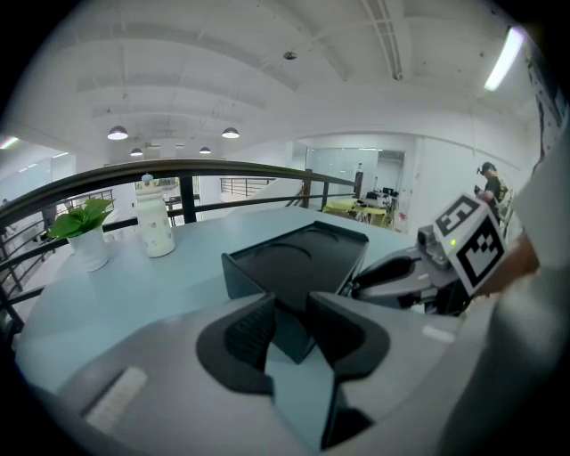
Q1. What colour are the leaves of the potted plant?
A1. Green

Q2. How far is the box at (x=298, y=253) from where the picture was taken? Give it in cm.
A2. I'd say 21 centimetres.

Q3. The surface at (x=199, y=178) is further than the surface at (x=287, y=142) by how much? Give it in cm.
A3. It's 228 centimetres deeper.

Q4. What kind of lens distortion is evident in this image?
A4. Wide-angle fisheye distortion

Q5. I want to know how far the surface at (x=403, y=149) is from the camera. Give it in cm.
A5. It's roughly 305 centimetres from the lens.

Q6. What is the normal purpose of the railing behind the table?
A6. Preventing people from falling

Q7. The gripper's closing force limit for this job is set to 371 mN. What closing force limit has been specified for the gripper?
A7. 371 mN

